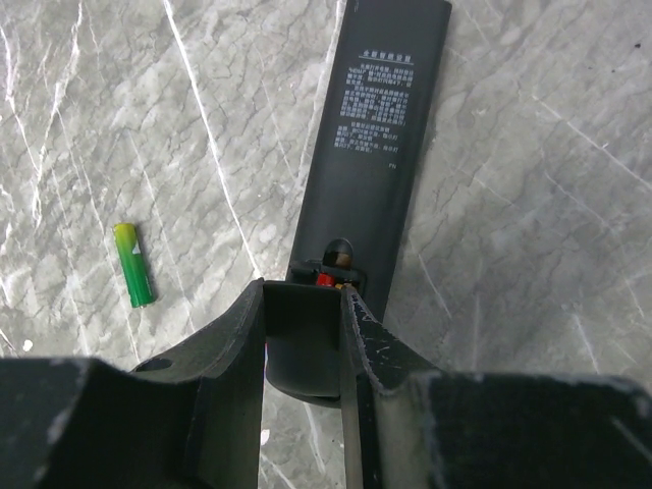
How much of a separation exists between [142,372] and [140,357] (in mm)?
154

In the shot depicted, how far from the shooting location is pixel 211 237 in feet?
0.658

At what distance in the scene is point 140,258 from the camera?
20.3cm

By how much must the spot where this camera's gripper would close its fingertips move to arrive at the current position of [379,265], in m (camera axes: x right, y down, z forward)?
(0.029, -0.010, 0.021)

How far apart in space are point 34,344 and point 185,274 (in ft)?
0.328

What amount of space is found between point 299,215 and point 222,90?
0.251ft

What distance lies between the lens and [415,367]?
0.254 ft

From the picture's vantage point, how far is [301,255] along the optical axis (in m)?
0.174

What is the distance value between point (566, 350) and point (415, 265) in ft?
0.240

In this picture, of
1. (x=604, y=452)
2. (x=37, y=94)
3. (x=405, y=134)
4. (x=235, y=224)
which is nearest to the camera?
(x=604, y=452)

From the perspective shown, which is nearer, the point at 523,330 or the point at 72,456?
the point at 72,456

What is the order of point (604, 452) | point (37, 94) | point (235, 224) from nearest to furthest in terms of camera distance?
point (604, 452) < point (235, 224) < point (37, 94)

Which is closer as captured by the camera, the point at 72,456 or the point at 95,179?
the point at 72,456

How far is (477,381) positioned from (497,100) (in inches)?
6.91

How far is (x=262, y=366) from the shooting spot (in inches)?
4.52

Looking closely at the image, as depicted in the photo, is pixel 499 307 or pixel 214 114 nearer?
pixel 499 307

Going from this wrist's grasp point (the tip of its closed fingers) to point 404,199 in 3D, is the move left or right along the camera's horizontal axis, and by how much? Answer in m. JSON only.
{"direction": "right", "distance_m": 0.040}

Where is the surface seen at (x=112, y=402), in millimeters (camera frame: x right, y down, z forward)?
(-22, 16, 41)

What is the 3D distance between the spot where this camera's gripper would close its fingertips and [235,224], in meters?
0.069

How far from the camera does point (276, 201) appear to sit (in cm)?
19.5

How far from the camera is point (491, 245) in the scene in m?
0.176

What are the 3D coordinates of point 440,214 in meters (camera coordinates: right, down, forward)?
(0.052, -0.015, 0.180)

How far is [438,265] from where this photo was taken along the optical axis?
18.0 cm

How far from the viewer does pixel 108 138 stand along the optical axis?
0.701 ft

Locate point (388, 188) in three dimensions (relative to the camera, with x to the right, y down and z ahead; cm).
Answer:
(2.7, -2.5, 16.9)

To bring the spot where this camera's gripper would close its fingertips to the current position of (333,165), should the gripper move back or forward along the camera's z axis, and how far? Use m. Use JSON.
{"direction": "forward", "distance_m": 0.024}

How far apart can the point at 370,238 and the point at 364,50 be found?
0.082 m
